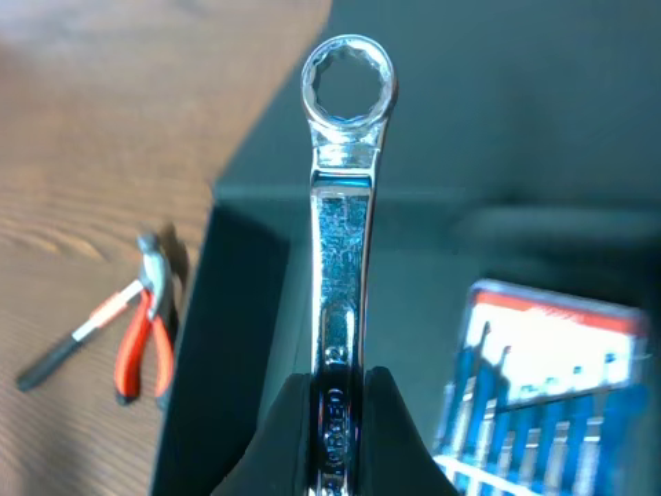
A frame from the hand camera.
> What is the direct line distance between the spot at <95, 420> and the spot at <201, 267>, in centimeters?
19.0 centimeters
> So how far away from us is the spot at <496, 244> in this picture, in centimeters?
21.2 centimeters
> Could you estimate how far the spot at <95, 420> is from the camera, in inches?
12.7 inches
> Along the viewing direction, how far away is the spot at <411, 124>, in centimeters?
20.9 centimeters
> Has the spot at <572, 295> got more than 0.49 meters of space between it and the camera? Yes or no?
No
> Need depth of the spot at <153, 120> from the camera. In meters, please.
0.374 meters
